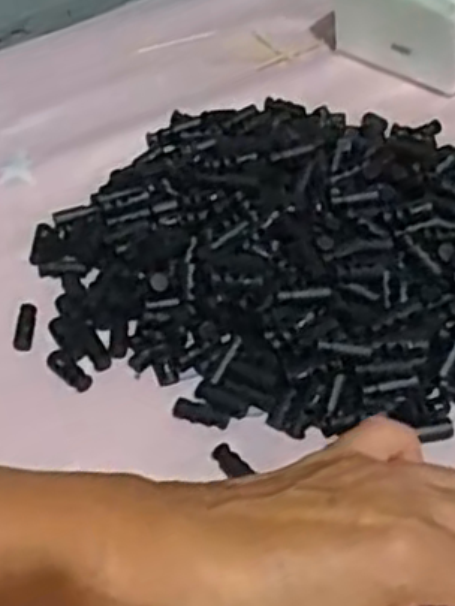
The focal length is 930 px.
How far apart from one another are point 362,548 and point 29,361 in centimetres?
21.5

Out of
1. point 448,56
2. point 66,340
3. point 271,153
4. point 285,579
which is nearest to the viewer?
point 285,579

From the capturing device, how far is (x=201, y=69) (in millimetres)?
587

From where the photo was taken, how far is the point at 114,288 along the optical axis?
450 millimetres

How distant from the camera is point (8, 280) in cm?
47.1

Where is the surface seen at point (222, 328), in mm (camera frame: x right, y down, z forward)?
(-2, 12, 428)

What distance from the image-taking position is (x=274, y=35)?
0.617m

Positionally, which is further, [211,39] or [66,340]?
[211,39]

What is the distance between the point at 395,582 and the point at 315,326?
0.517 ft

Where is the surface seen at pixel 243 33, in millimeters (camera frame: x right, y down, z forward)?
(10, -180, 619)

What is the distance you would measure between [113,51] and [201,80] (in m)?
0.068

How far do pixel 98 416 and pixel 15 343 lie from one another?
0.060m

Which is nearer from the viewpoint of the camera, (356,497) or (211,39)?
(356,497)

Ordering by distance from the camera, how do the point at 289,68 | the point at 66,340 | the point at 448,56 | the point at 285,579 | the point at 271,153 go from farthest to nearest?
the point at 289,68 > the point at 448,56 > the point at 271,153 > the point at 66,340 > the point at 285,579

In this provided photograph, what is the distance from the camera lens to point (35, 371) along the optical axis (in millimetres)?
435

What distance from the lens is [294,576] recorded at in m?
0.278

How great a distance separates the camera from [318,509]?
290mm

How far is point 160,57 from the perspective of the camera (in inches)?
23.54

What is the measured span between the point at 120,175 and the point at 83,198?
2.5cm

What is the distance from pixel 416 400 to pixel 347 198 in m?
0.114

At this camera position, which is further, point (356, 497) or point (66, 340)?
point (66, 340)

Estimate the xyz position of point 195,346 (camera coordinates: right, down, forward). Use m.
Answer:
(-0.015, 0.020, 0.429)

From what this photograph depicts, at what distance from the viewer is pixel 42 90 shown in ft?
1.919
